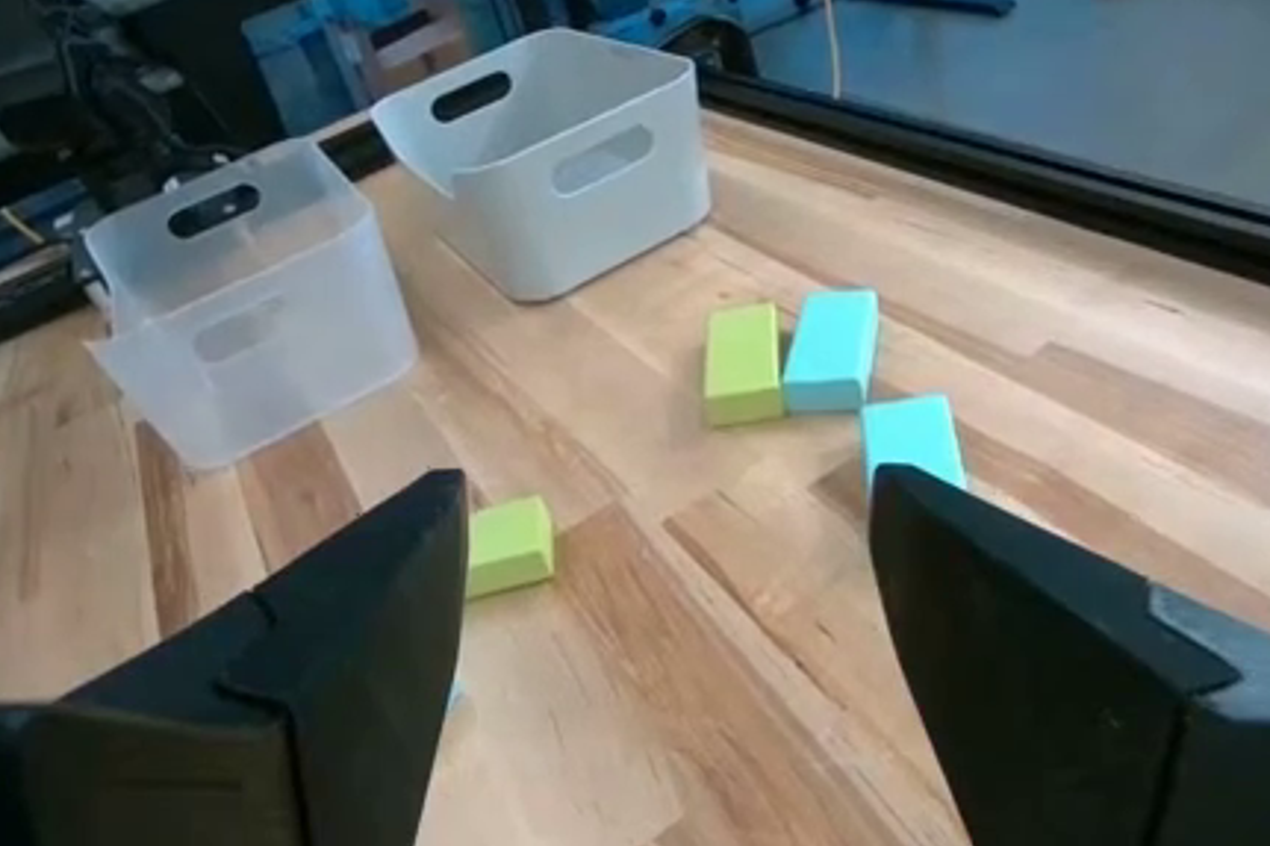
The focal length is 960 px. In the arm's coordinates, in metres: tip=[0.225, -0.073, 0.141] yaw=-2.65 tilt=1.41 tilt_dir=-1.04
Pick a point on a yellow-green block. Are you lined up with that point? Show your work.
Yellow-green block: at (744, 328)
Spot straight below the gripper: below the picture
Offset right in the picture ≈ 0.017 m
Offset up in the picture ≈ 0.262 m
Picture right, in the arm's axes = (cos(yaw), sin(yaw)) = (cos(-2.65), sin(-2.65)) = (-0.882, -0.472)
Picture up, in the arm's axes = (-sin(yaw), cos(yaw)) = (0.472, -0.882)
Move = offset right × picture right + offset up × picture up = 0.017 × (-0.882, -0.472) + 0.262 × (0.472, -0.882) = (0.109, -0.239) m
Target = tip + move = (0.225, -0.073) + (0.109, -0.239) = (0.334, -0.312) m
Length of the move = √(0.109² + (-0.239)²) = 0.263 m
Lined up (within 0.02 m)? 0.263 ≥ 0.02, so no
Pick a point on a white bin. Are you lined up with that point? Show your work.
White bin: at (555, 201)
Spot straight below the gripper: below the picture
Offset right in the picture ≈ -0.056 m
Offset up in the picture ≈ 0.353 m
Picture right, in the arm's axes = (cos(yaw), sin(yaw)) = (cos(-2.65), sin(-2.65)) = (-0.882, -0.472)
Picture up, in the arm's axes = (-sin(yaw), cos(yaw)) = (0.472, -0.882)
Move = offset right × picture right + offset up × picture up = -0.056 × (-0.882, -0.472) + 0.353 × (0.472, -0.882) = (0.216, -0.285) m
Target = tip + move = (0.225, -0.073) + (0.216, -0.285) = (0.441, -0.358) m
Length of the move = √(0.216² + (-0.285)²) = 0.358 m
Lined up (within 0.02 m)? 0.358 ≥ 0.02, so no
